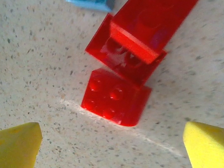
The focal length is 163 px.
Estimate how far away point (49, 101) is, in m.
0.16
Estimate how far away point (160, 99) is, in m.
0.13
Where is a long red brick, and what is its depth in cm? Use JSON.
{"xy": [163, 10], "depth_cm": 9.0}
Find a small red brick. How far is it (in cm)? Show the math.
Pixel: (115, 98)
Endpoints: (87, 86), (143, 109)
Span in pixels = √((143 − 87)² + (109 − 86)²) = 61 px
True span ≈ 4.7 cm
Distance = focal length × true span ÷ span in pixels = 163 × 4.7 ÷ 61 = 12.6 cm
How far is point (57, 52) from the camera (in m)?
0.15
